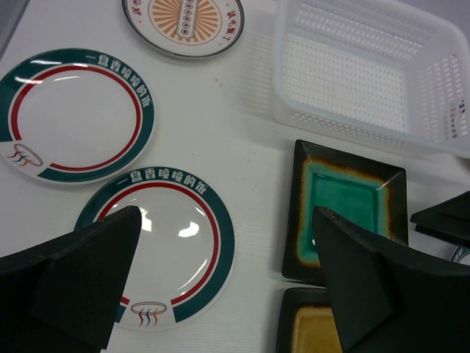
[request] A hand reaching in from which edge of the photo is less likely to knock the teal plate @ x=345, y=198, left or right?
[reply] Left
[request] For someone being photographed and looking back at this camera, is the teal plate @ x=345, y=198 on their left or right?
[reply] Left
